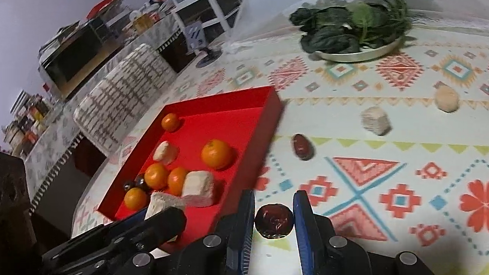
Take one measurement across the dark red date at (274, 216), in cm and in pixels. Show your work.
True size ≈ 1.9 cm
Endpoints: (274, 203), (274, 239)
Size in the image = 239 − 203 = 36 px
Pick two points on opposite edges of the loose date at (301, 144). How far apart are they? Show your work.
True size ≈ 3.1 cm
Endpoints: (296, 134), (309, 159)
Size in the image = √((309 − 296)² + (159 − 134)²) = 28 px
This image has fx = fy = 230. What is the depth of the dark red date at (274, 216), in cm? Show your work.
Depth = focal length × true size ÷ size in the image = 230 × 1.9 ÷ 36 = 12.1 cm
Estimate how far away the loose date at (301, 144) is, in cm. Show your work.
Depth = focal length × true size ÷ size in the image = 230 × 3.1 ÷ 28 = 25.5 cm
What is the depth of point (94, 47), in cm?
102.9
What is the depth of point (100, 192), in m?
0.366
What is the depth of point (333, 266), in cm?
7.1
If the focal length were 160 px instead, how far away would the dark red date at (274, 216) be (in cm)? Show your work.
Depth = focal length × true size ÷ size in the image = 160 × 1.9 ÷ 36 = 8.4 cm
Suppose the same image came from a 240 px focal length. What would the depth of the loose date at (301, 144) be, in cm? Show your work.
Depth = focal length × true size ÷ size in the image = 240 × 3.1 ÷ 28 = 26.6 cm
